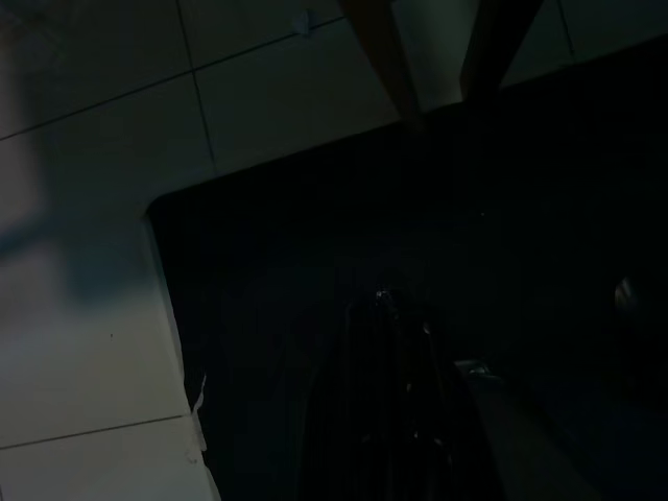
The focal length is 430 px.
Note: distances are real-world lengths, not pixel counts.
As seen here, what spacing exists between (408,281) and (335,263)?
0.379 feet

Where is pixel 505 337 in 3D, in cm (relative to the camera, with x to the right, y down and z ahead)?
(24.6, 13.3, 62.5)

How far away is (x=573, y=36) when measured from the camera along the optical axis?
603 millimetres

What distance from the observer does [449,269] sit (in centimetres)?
63.5

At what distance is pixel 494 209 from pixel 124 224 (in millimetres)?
629

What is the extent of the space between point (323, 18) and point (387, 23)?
313 mm

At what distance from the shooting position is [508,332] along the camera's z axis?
62.4 centimetres

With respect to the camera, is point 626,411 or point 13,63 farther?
point 13,63

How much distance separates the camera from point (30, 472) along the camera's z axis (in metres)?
0.807

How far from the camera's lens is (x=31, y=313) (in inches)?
31.86

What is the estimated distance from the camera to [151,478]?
74.6cm

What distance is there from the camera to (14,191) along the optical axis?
0.839 m

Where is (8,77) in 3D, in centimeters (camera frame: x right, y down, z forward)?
(-66.2, -34.1, 84.6)

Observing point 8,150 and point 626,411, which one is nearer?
point 626,411

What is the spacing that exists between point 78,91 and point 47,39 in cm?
13.0

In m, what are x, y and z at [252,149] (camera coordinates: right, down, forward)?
(-0.141, -0.160, 0.690)

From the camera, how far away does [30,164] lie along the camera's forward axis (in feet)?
2.737

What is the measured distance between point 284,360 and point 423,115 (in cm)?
43.9

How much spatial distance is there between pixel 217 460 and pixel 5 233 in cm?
61.3

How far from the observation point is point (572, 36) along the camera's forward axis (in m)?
0.603
